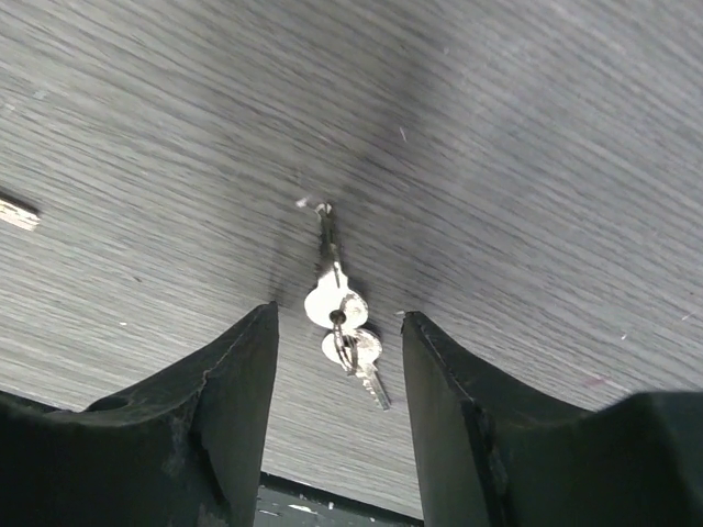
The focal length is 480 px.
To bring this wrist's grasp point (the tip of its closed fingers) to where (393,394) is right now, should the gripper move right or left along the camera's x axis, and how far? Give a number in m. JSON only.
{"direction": "right", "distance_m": 0.021}

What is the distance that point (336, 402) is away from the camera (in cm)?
18.1

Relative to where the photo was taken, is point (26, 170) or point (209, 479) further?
point (26, 170)

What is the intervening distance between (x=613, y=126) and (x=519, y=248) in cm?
4.0

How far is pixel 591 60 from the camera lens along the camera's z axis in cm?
11.2

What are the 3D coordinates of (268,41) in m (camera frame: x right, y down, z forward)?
(-0.019, -0.052, 0.110)

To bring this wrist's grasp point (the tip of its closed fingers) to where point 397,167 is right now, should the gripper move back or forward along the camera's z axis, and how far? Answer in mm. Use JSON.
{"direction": "back", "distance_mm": 22}

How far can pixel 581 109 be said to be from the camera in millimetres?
118

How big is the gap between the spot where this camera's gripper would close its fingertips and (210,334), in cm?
4.6

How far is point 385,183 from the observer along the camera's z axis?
0.130m

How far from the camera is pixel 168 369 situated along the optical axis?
9.3 centimetres

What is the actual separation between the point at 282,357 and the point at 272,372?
31 millimetres

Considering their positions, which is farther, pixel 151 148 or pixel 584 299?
pixel 584 299

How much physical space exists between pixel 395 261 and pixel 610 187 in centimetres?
6.3

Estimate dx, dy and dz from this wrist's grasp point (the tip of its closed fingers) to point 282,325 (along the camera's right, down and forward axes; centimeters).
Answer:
(-1.8, 0.3, 1.0)

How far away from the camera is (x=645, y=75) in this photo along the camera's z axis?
0.373 feet

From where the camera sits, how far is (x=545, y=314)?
156mm

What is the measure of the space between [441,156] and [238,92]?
0.054 m

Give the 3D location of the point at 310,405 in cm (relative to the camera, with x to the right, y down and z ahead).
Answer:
(-1.6, 5.5, 18.2)

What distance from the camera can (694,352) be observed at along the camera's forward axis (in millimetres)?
165

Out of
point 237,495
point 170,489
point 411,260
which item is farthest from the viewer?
point 411,260

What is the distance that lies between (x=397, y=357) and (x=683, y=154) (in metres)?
0.103

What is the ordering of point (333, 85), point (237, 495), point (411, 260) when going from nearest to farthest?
point (237, 495)
point (333, 85)
point (411, 260)

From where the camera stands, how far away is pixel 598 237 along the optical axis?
0.457 feet

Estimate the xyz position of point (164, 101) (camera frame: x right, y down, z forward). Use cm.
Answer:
(-4.7, -4.0, 11.7)

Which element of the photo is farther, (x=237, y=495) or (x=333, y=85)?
(x=333, y=85)

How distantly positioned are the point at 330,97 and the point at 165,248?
0.221 ft
